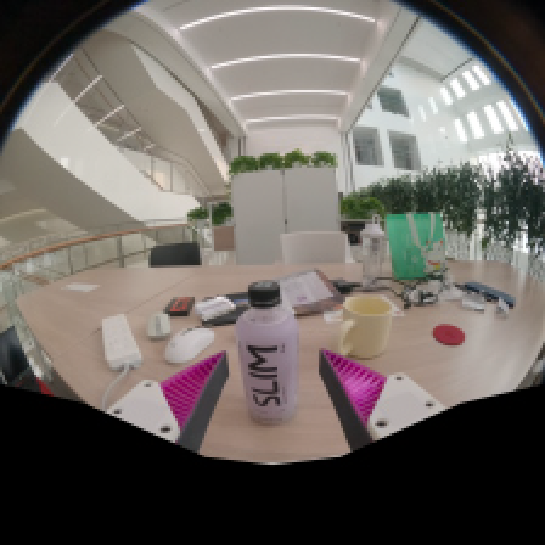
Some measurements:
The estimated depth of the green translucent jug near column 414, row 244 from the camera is 66.9 cm.
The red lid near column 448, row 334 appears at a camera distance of 31.9 cm.
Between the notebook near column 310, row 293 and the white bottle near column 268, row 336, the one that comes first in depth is the white bottle.
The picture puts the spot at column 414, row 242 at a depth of 66.6 cm.
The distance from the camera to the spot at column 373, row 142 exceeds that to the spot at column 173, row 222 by 103.5 cm.
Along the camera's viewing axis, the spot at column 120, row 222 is 299.1 cm out.
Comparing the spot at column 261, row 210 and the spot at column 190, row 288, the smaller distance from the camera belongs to the spot at column 190, row 288.
